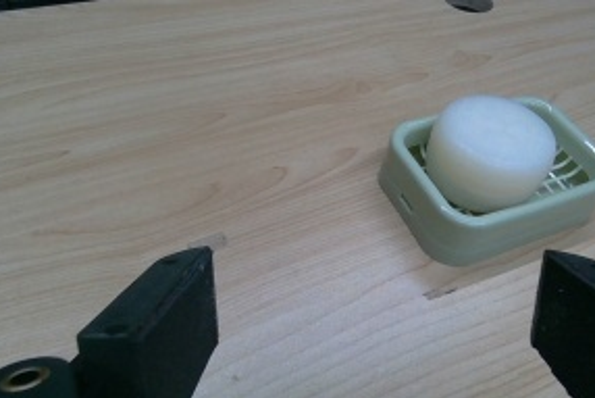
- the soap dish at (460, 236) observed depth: 231 mm
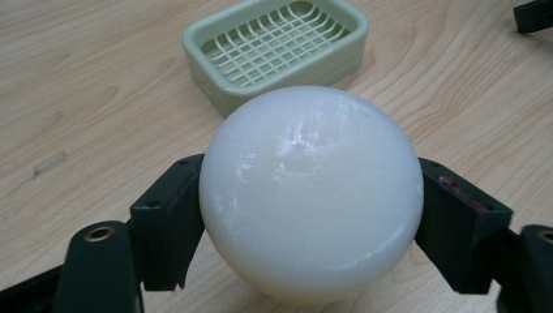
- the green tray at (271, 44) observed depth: 221 mm
